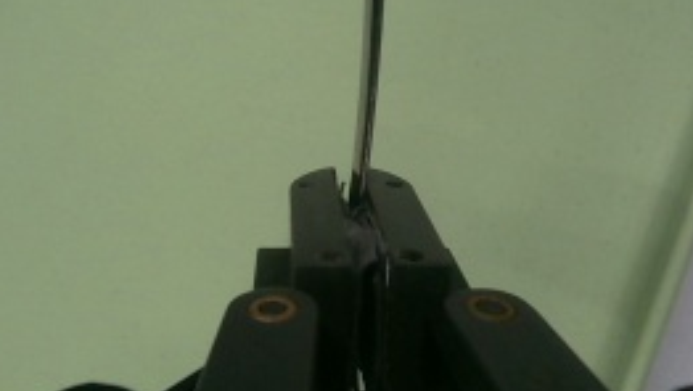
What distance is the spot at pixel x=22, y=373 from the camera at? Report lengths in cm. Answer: 18.8 centimetres
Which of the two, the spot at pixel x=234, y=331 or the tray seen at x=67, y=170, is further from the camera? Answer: the tray seen at x=67, y=170
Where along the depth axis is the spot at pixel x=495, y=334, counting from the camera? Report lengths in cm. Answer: 6.9 centimetres
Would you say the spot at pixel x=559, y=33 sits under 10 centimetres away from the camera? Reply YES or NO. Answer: NO
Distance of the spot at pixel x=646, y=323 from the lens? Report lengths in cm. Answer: 12.3 centimetres
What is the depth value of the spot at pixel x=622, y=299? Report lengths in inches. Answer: 5.3 inches
